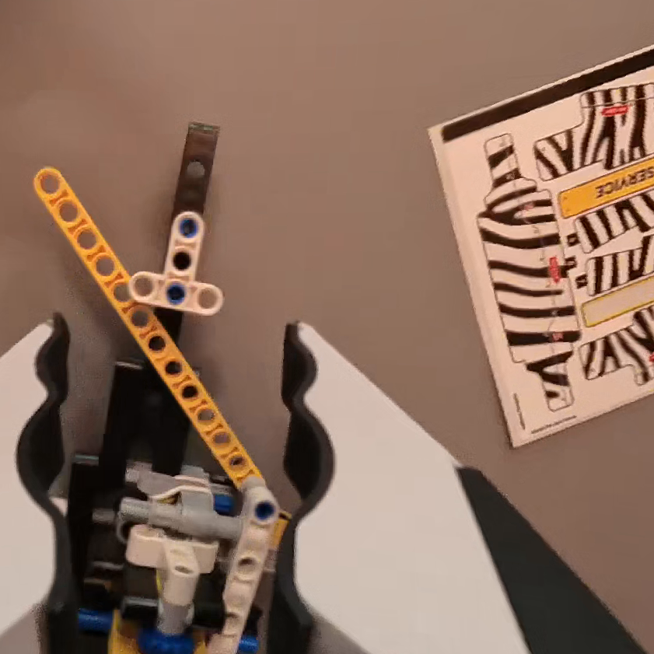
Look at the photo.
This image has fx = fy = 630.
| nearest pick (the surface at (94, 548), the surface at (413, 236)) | The surface at (94, 548) |
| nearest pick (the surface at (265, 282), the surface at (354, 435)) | The surface at (354, 435) |
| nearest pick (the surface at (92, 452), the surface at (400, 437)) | The surface at (400, 437) |
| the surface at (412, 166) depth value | 204 mm |
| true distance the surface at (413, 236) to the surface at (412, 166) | 21 mm |
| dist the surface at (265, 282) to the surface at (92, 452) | 74 mm |
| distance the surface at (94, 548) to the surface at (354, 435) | 102 mm |
